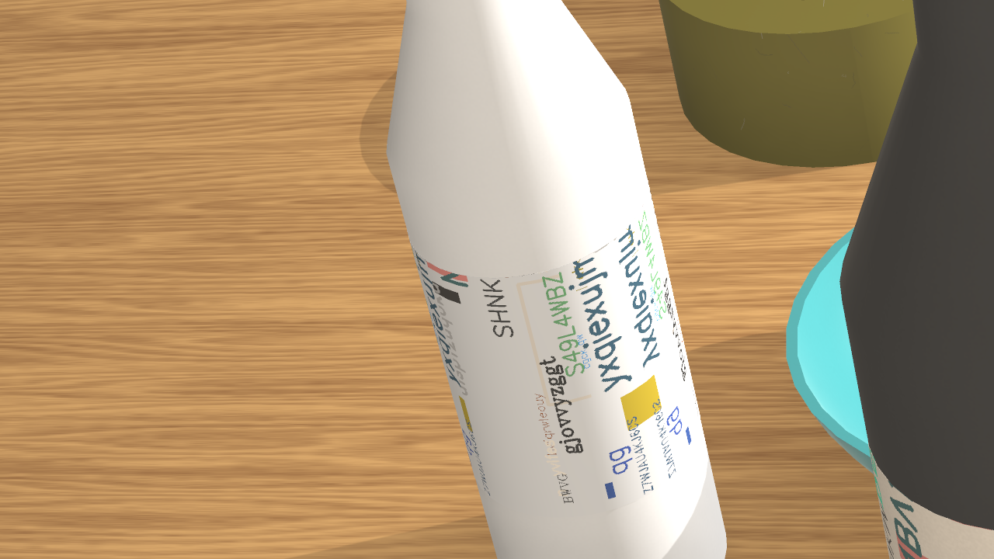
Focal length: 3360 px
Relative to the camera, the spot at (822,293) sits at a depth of 895 mm.
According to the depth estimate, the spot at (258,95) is 1117 mm from the camera.
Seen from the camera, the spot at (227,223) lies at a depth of 1057 mm.
